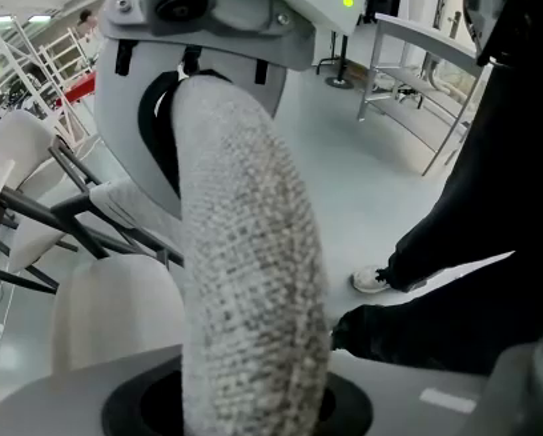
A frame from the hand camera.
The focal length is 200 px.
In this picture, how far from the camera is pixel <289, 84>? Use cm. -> 201.6cm
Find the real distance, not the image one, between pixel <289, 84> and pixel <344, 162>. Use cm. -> 129.7cm
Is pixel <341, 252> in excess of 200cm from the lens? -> nope
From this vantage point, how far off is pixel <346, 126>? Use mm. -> 1546mm
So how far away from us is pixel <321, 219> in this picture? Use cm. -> 107.6cm
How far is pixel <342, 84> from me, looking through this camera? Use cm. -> 199.3cm
